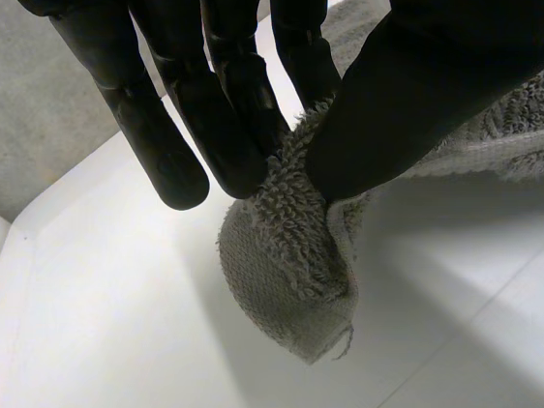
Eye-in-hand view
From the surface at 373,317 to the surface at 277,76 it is 27.6 centimeters.
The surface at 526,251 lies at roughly 11.6 centimeters from the camera.
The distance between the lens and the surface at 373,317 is 13.0 centimeters.
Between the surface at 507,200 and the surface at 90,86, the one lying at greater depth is the surface at 90,86.
